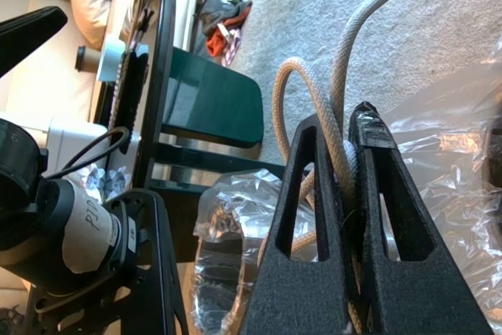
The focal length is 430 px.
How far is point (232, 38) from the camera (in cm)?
170.6
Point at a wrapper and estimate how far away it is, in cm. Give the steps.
Pixel: (240, 201)
Edge pixels: (200, 333), (246, 173)
Size in pixels = sqrt((246 - 200)^2 + (333 - 173)^2) = 166 px
Real size: about 24.2 cm
Distance from the camera = focal length * real size / size in pixels = 430 * 24.2 / 166 = 62.7 cm
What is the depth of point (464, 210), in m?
0.261
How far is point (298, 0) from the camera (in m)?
1.279
